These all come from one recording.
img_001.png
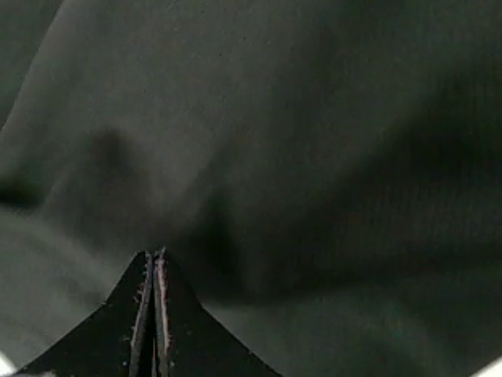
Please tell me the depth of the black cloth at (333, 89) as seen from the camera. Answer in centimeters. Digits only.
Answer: 14.5
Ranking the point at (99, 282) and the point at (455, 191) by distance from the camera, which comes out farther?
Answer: point at (99, 282)
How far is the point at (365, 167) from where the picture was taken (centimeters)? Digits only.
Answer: 14.6
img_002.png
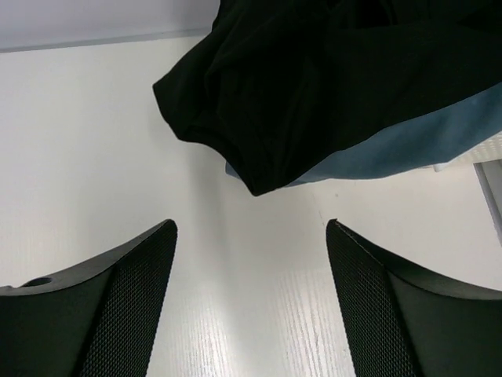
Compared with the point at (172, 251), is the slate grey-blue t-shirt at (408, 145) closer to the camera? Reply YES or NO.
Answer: NO
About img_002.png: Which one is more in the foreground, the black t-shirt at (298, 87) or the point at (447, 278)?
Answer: point at (447, 278)
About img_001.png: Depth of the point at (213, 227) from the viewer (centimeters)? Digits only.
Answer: 16.0
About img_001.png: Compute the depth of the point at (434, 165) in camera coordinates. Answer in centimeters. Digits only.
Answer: 14.2
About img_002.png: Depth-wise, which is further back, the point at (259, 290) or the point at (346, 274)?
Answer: point at (259, 290)
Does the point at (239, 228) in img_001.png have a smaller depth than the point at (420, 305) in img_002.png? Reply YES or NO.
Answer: NO
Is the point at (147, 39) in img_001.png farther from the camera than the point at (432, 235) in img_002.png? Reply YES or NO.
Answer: NO
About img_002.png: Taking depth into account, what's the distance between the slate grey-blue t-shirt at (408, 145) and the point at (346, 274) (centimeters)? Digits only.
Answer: 10.9
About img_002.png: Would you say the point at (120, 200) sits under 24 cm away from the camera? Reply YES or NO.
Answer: NO
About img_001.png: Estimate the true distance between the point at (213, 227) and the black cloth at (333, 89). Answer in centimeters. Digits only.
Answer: 4.5
